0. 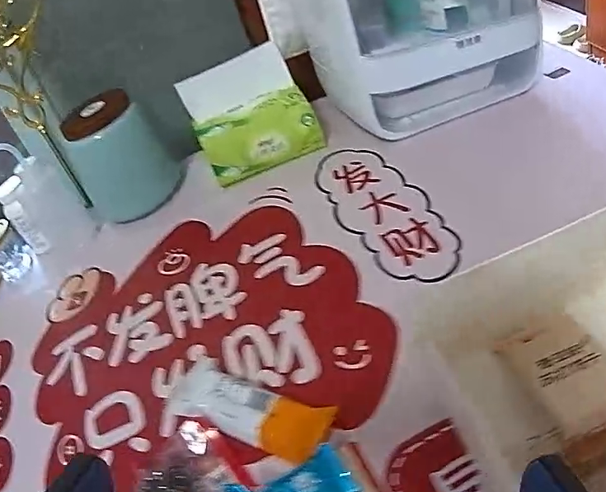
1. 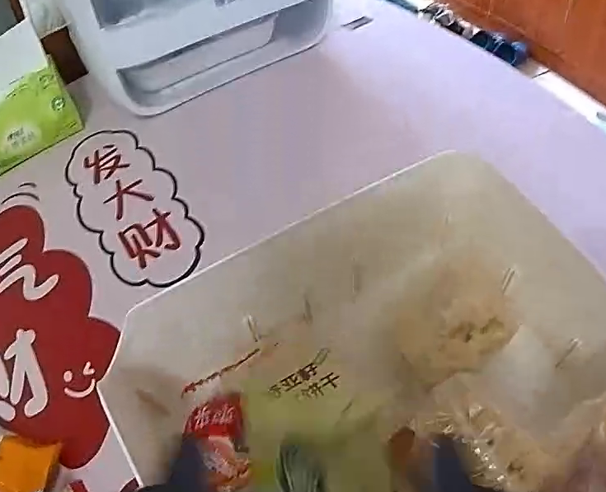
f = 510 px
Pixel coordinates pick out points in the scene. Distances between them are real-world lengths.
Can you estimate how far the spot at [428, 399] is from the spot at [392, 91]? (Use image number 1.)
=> 13 in
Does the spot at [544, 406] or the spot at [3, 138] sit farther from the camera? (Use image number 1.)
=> the spot at [3, 138]
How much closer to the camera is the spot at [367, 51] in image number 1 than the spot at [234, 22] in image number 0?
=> 3 in
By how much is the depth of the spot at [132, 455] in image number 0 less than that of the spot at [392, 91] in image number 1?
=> 5 in
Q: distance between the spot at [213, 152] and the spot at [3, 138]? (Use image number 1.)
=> 8 in
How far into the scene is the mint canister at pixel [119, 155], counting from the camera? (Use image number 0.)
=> 21 in
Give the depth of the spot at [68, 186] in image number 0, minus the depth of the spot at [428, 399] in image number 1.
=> 12 in
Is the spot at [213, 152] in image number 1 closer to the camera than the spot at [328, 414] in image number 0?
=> no
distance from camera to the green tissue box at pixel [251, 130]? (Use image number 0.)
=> 21 in
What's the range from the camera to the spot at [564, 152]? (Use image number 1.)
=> 16 in
